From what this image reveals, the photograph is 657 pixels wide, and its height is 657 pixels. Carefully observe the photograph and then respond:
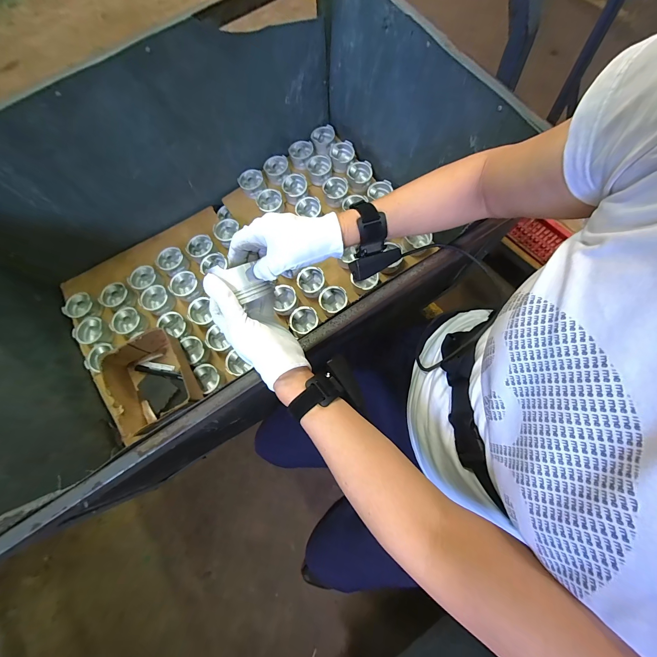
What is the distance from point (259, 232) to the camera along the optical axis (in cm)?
34.1

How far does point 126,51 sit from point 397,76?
554 mm

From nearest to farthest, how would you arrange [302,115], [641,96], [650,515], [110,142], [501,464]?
[650,515]
[641,96]
[501,464]
[110,142]
[302,115]

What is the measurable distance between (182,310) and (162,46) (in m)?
0.59

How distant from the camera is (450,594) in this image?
223 mm

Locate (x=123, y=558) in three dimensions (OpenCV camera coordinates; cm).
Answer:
(-68.1, 76.3, 95.2)

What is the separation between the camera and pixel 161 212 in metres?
0.87

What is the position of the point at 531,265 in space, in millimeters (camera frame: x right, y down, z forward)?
(650, -203, 917)

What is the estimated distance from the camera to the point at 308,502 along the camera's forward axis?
37.89 inches

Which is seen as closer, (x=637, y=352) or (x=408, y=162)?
(x=637, y=352)

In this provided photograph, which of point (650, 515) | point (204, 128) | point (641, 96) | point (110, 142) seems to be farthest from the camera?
point (204, 128)

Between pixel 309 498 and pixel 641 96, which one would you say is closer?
pixel 641 96

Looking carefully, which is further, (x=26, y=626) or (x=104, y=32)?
(x=104, y=32)

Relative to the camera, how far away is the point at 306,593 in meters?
0.87

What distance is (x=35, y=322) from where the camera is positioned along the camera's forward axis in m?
0.74

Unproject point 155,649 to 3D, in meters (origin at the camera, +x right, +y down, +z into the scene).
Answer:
(-0.517, 0.960, 0.859)

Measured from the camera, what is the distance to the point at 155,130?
69.4cm

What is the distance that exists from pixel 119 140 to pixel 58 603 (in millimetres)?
1414

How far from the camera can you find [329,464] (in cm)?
29.5

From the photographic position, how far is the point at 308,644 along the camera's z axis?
83.8cm

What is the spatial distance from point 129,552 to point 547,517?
4.174 feet

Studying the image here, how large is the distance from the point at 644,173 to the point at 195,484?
1193 millimetres

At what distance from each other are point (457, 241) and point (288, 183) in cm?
64.8
